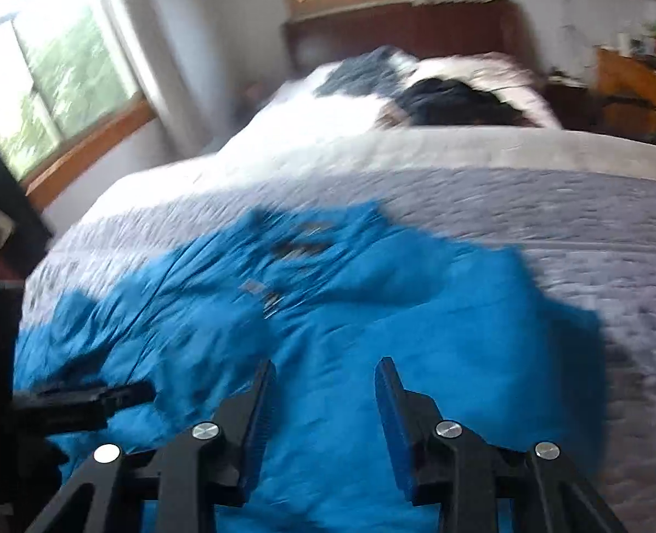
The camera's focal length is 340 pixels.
How far is the surface at [143, 93] beyond the surface at [87, 193] as seen from the camera?
=> Roughly 0.31 metres
How far does the camera sit from the surface at [266, 37]?
=> Roughly 2.41 metres
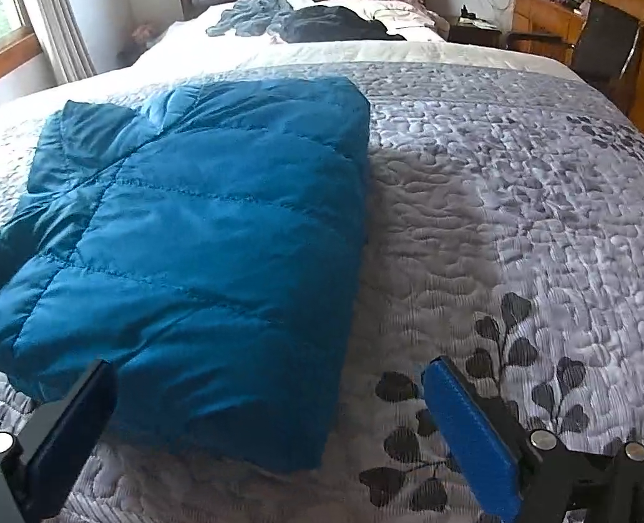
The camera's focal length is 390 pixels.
How far is the surface at [216, 468] beyond the surface at [92, 291] as seen from the camera?
=> Roughly 0.04 metres
How far does the camera sit from the surface at [525, 288]?
=> Roughly 0.27 metres
